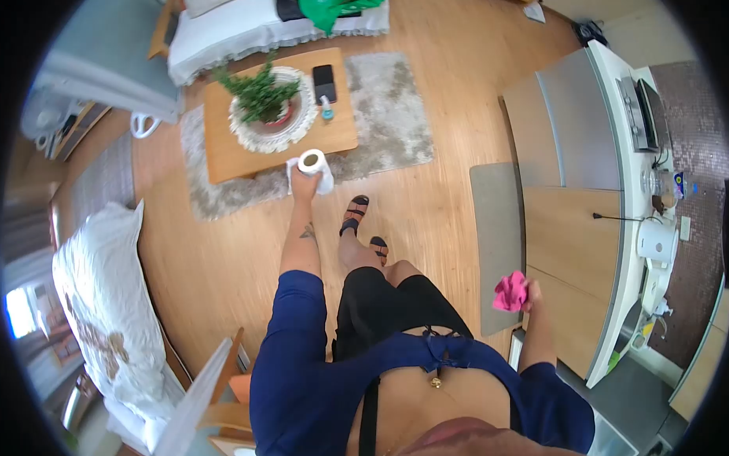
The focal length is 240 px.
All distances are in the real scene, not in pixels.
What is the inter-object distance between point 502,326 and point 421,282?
115.3cm

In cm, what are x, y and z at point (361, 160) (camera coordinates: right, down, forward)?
(-1.8, -33.5, 116.4)

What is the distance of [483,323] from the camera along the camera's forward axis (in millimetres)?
1376

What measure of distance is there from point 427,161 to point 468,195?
1.012 ft

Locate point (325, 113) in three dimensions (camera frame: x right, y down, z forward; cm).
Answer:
(-12.7, -37.0, 71.0)

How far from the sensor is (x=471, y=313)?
1357mm

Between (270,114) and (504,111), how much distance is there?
1241mm

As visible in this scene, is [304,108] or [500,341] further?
[500,341]

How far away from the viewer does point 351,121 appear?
80.1 centimetres

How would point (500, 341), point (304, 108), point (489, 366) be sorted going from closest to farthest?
point (489, 366) → point (304, 108) → point (500, 341)

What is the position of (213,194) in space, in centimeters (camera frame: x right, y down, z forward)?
(-81.8, -18.7, 112.0)

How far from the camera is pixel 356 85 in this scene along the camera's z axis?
1111 mm

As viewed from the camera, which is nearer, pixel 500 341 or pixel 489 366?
pixel 489 366

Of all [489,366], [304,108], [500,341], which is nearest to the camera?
[489,366]

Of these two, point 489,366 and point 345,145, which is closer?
point 489,366

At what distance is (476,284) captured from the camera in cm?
133.7

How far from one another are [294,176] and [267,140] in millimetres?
331

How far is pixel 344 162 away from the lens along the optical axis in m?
1.170

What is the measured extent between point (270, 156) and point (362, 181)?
1.746 feet

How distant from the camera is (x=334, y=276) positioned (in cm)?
126.1

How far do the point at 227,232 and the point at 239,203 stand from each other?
0.609 ft

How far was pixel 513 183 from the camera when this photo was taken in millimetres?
1234

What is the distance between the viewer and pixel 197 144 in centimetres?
106.8
